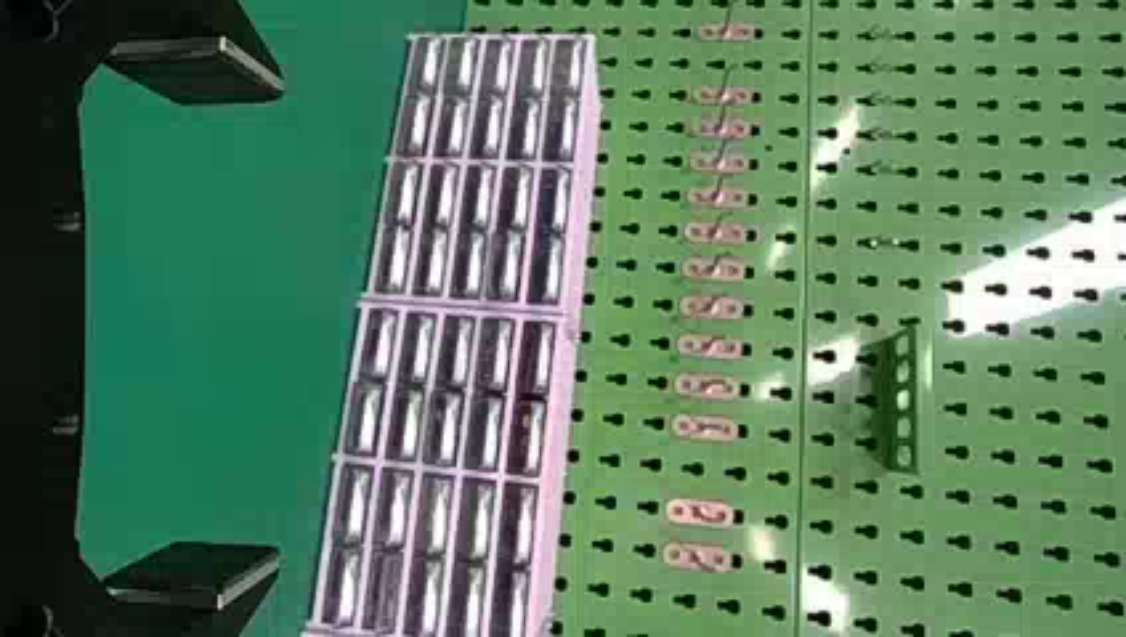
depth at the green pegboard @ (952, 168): 72.2 cm
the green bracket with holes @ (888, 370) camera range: 66.8 cm
